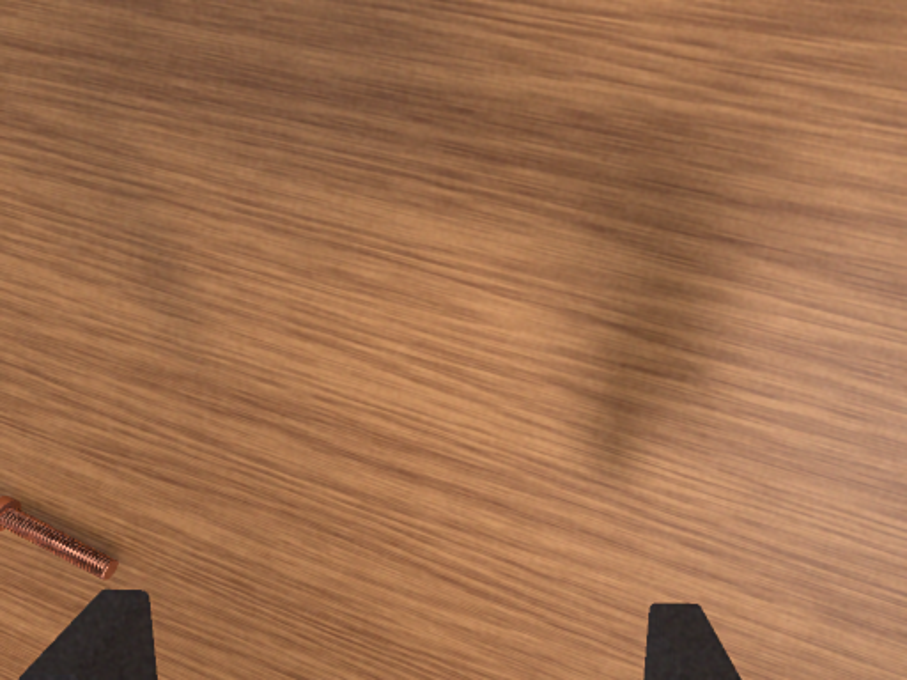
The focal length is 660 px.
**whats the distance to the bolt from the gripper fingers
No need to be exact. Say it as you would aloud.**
Thirteen centimetres

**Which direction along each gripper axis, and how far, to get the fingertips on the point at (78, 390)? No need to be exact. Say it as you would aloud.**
Nine centimetres left, then two centimetres up, then seven centimetres forward

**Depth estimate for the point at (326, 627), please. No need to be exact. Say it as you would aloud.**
Seventeen centimetres

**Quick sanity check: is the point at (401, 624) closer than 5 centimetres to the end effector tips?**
No

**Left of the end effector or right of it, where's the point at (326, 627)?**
Left

